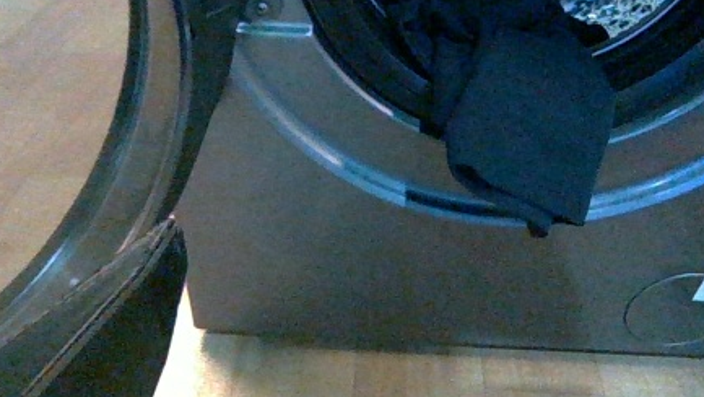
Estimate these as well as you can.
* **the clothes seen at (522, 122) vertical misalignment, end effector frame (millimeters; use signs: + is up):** -189
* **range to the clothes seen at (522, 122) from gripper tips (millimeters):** 425
